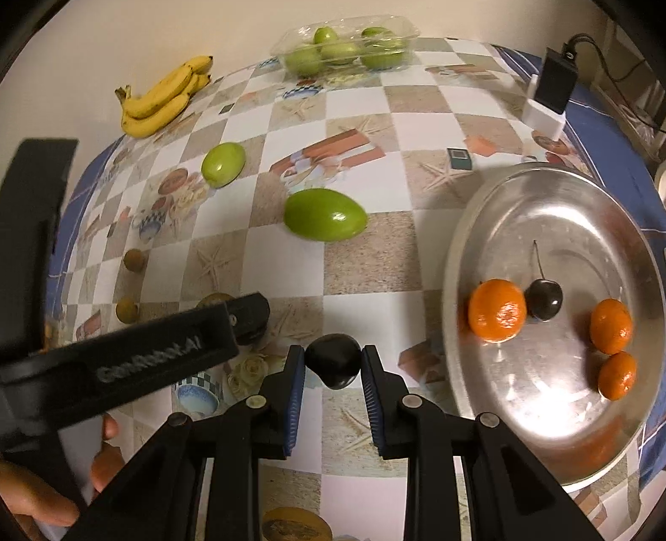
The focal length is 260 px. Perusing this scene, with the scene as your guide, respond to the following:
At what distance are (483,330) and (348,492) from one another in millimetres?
133

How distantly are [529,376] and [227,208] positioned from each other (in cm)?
28.1

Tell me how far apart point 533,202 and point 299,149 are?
21.2 centimetres

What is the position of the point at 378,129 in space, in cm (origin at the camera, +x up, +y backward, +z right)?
(13.4, -21.9, 4.3)

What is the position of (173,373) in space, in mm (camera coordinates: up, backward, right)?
(-28, -59, -45)

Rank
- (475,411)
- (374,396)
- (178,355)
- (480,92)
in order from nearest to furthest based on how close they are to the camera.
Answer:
(178,355) → (374,396) → (475,411) → (480,92)

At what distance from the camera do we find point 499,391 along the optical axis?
0.127 metres

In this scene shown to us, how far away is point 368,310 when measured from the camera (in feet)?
0.544

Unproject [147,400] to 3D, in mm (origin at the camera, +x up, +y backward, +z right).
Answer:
(-118, -175, -174)

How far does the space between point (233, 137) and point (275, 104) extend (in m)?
0.067

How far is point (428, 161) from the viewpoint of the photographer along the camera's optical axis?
19.5 cm

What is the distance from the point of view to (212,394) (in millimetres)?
166

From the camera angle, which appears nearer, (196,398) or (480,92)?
(196,398)

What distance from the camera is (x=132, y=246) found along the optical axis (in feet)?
0.820

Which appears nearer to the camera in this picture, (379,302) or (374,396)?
(374,396)

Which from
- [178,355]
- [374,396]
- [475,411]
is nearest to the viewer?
[178,355]

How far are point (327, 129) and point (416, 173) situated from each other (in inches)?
4.07

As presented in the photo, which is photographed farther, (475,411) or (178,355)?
(475,411)

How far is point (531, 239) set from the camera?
15.3 cm

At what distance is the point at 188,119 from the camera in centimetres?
32.8

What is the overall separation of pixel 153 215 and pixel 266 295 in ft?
0.664

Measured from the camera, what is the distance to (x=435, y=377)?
141mm

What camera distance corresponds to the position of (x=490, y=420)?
0.197 feet
